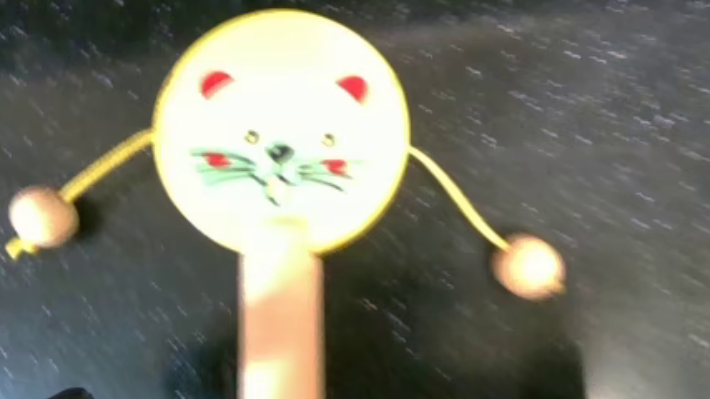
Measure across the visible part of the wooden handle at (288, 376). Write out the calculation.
Actual span ≈ 1.6 cm
Opposite edges: (242, 377), (324, 376)
Span in pixels = √((324 - 242)² + (377 - 376)²) = 82 px
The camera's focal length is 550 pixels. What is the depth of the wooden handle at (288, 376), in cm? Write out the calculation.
Depth = focal length × actual span / span in pixels = 550 × 1.6 / 82 = 10.7 cm
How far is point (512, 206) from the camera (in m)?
0.117
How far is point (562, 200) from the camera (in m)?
0.117
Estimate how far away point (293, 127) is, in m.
0.113
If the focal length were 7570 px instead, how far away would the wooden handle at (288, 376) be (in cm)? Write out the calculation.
Depth = focal length × actual span / span in pixels = 7570 × 1.6 / 82 = 147.7 cm
